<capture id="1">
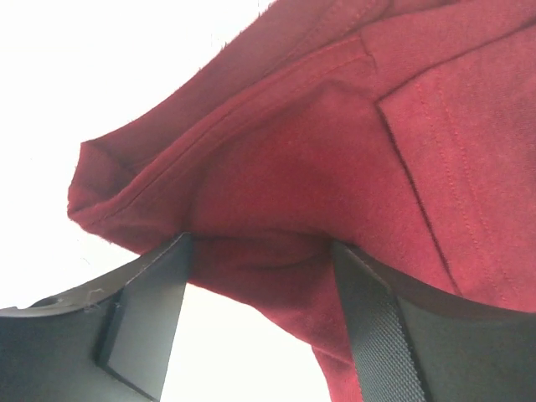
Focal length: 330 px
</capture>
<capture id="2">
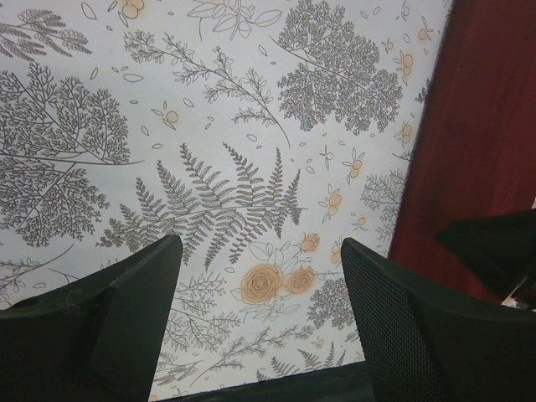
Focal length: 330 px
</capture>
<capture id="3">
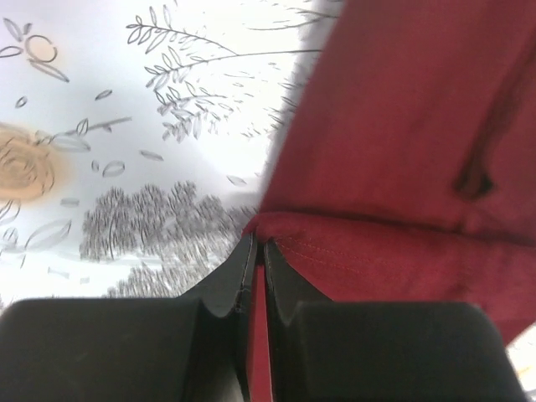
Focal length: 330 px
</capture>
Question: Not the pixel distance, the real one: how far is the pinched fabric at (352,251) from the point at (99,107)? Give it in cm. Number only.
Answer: 12.2

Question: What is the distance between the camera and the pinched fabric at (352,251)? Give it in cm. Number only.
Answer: 15.8

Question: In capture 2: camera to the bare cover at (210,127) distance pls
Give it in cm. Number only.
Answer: 22.5

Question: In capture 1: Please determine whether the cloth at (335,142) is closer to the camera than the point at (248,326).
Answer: Yes.

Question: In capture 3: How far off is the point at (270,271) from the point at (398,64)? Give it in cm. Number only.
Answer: 9.1

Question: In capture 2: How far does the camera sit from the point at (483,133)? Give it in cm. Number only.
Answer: 32.7

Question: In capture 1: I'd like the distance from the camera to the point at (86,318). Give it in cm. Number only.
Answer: 6.5

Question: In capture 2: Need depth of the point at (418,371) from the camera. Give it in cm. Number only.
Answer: 7.5

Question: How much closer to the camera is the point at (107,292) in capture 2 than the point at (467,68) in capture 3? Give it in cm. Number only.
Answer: 4.5

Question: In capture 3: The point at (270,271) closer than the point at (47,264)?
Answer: Yes.

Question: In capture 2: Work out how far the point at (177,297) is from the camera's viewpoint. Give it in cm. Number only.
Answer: 25.9

